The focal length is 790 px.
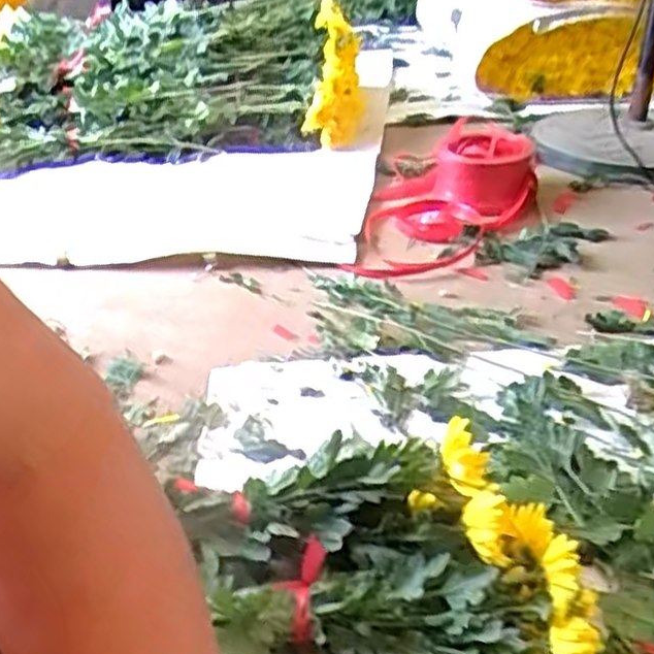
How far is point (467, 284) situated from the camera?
1.204 m

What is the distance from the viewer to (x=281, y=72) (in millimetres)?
1587

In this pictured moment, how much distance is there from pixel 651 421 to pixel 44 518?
766mm

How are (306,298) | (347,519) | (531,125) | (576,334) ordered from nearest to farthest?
(347,519), (576,334), (306,298), (531,125)

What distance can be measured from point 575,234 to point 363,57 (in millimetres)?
1009

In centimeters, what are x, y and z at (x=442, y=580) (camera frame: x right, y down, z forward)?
(9.2, 20.4, 63.9)

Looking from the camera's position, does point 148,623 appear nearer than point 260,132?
Yes

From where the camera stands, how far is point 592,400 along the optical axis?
918 mm

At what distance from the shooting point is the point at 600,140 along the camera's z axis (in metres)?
1.433

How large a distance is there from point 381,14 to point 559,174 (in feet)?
3.951

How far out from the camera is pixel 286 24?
5.540 ft

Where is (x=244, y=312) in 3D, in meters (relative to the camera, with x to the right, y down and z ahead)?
(-0.122, -0.022, 1.175)

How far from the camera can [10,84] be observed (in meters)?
1.728

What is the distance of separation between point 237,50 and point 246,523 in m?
1.175

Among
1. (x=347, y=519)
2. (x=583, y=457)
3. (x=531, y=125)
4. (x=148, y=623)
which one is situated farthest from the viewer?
(x=531, y=125)

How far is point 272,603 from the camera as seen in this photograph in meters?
0.627

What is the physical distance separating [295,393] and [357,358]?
0.312ft

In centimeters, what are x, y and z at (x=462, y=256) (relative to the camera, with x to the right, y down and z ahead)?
(21.0, -10.9, 123.8)

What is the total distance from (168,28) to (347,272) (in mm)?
785

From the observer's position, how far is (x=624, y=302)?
1122 millimetres

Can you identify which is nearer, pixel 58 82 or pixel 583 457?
pixel 583 457

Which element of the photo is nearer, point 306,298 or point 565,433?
point 565,433

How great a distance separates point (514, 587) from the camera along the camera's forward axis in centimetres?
64.3
